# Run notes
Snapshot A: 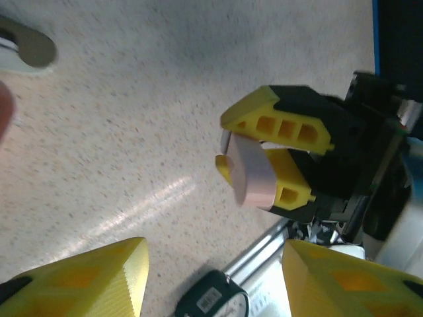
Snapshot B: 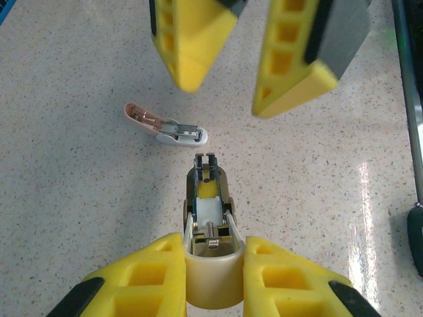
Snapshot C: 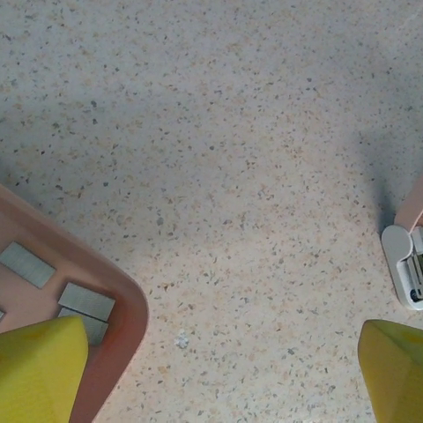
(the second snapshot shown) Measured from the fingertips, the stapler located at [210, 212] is 45 mm away.
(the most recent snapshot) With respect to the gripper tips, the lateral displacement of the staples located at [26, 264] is 102 mm left.
